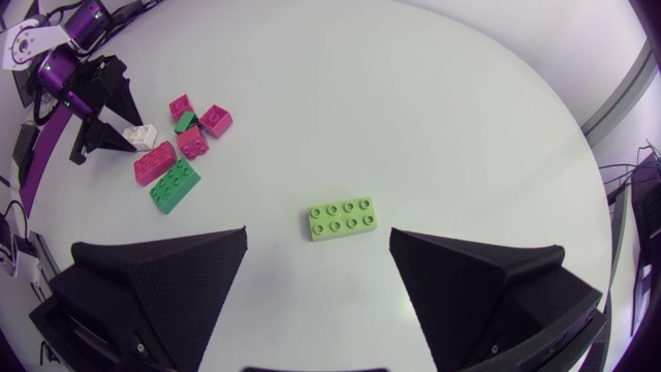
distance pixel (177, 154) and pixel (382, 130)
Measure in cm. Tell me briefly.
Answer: About 26.9 centimeters apart.
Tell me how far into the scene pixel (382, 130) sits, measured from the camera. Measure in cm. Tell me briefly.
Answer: Somewhere near 28.3 centimeters.
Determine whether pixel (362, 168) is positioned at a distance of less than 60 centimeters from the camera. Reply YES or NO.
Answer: YES
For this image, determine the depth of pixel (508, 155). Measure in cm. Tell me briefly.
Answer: 27.2 centimeters or so.
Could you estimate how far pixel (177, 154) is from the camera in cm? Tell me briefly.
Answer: Estimated at 27.0 centimeters.
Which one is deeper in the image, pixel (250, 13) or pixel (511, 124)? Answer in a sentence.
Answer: The more distant is pixel (250, 13).
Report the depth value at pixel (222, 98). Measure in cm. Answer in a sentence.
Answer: I'd say 30.9 centimeters.
